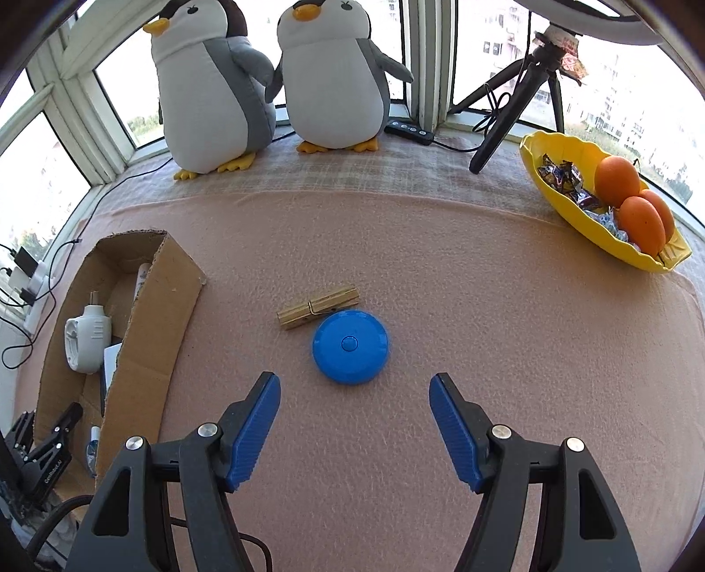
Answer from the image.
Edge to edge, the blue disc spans 0.049 meters.
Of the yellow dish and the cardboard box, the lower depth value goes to the cardboard box.
